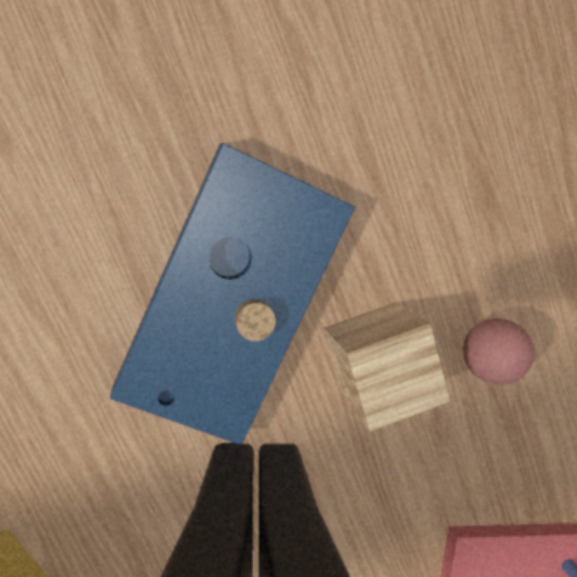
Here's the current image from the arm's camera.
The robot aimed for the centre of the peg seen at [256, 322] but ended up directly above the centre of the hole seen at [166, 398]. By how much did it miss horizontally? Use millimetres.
51
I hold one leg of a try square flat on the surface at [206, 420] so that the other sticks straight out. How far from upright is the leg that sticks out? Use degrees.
0
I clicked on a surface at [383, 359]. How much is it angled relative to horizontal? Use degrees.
0
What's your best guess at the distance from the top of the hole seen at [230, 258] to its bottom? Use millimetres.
8
